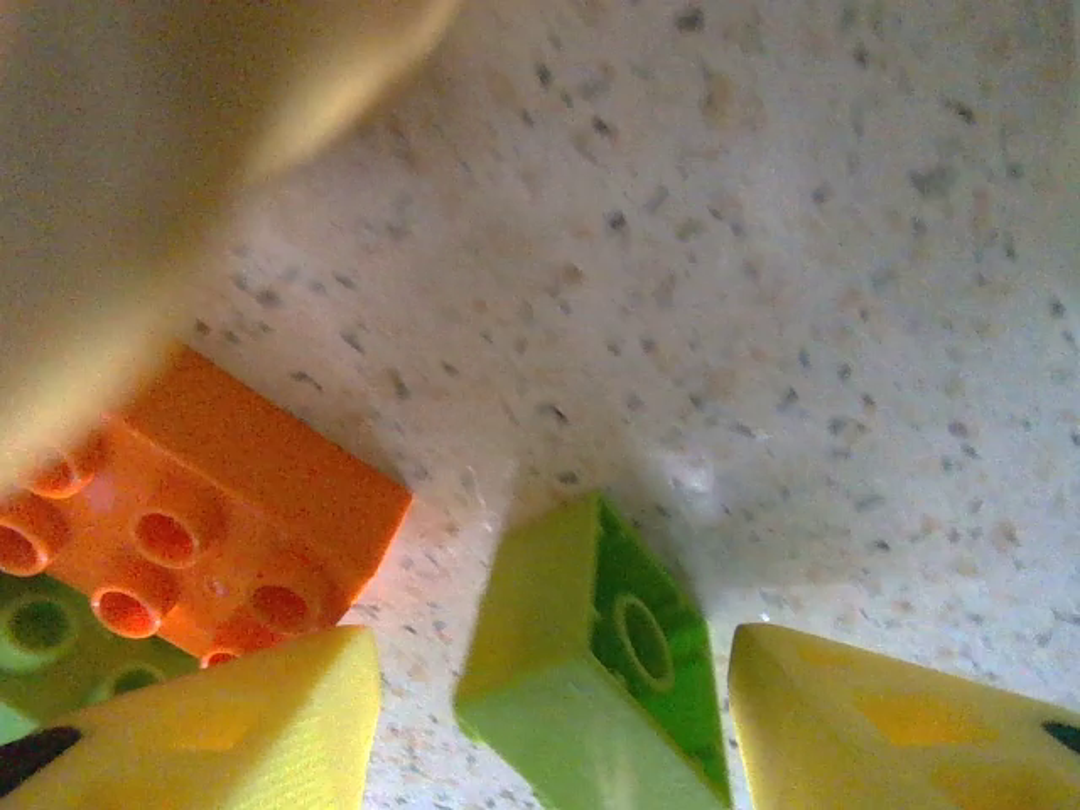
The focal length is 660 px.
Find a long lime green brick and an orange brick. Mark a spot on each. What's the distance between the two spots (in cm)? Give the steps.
Long lime green brick: pixel (586, 684), depth: about 7.1 cm
Orange brick: pixel (211, 523), depth: about 8.3 cm
Offset across the image: about 4.9 cm
Depth offset = 8.3 - 7.1 = 1.2 cm
Distance = sqrt(offset across the image^2 + depth offset^2) = sqrt(4.9^2 + 1.2^2) = 5.0 cm
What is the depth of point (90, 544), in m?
0.09
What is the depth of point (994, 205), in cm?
7.4
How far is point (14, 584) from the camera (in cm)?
8.9
